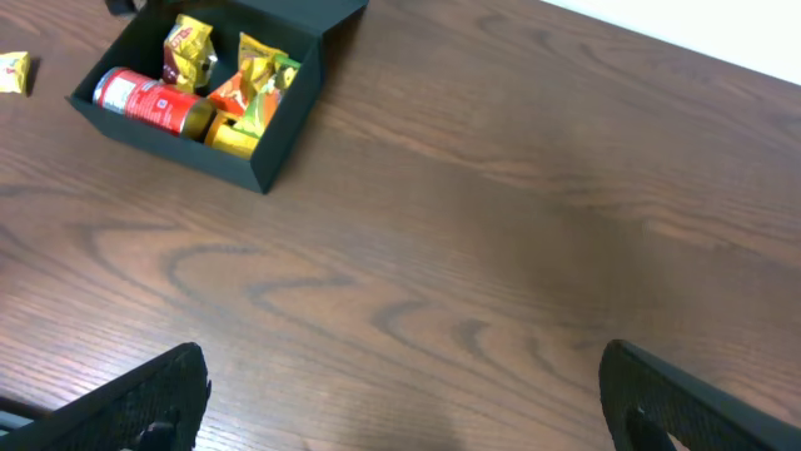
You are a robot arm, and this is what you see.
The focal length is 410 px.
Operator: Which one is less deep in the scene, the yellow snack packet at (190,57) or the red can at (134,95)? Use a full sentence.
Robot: In the depth comparison of the yellow snack packet at (190,57) and the red can at (134,95), the closer one is the red can.
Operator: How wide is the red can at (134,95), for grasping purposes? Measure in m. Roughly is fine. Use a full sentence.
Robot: The true width of the red can at (134,95) is 0.05 metres.
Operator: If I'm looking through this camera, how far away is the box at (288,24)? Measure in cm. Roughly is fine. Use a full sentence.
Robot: Looking through the camera, the box at (288,24) is about 46 centimetres away.
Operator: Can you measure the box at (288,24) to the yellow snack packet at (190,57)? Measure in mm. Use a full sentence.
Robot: The segment joining the box at (288,24) and the yellow snack packet at (190,57) has a length of 130 millimetres.
